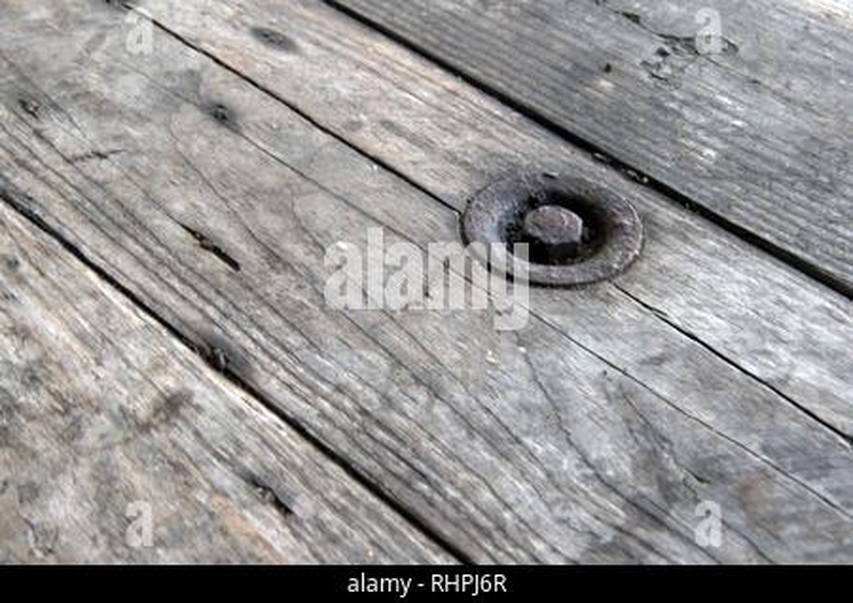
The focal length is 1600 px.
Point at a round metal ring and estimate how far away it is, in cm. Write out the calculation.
Pixel: (567, 194)
Opposite edges: (465, 217), (641, 239)
Apparent size = √((641 - 465)² + (239 - 217)²) = 177 px
Real size ≈ 7.4 cm
Depth = focal length · real size / apparent size = 1600 · 7.4 / 177 = 66.9 cm
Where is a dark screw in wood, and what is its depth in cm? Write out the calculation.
Pixel: (554, 234)
Opposite edges: (526, 217), (579, 247)
Apparent size = √((579 - 526)² + (247 - 217)²) = 61 px
Real size ≈ 2.5 cm
Depth = focal length · real size / apparent size = 1600 · 2.5 / 61 = 65.6 cm
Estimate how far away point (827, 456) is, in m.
0.591
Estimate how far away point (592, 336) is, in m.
0.622
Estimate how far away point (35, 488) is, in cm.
57.2
